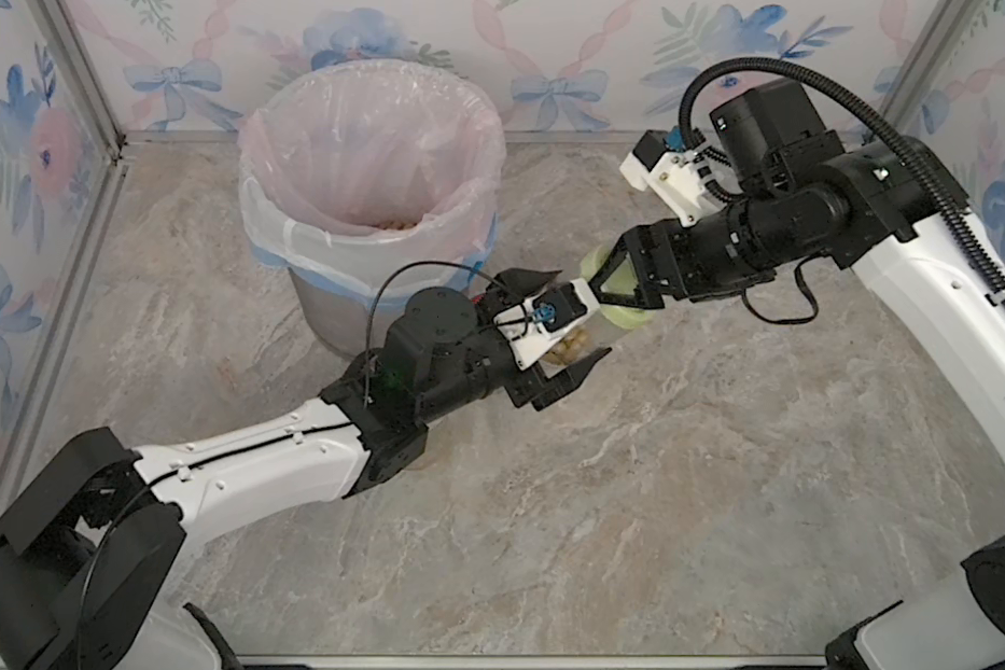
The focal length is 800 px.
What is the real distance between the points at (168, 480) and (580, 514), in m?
0.53
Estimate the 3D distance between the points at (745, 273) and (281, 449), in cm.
36.8
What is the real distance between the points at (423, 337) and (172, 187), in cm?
69.6
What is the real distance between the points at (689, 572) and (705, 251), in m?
0.41
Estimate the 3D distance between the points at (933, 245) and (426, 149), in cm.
57.3
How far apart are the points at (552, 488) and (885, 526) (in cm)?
36.0
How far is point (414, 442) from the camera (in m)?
0.64
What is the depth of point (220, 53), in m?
1.15
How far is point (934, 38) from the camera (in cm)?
109.8
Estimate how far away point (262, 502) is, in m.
0.53
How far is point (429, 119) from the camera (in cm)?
91.8
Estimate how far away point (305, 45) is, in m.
1.14
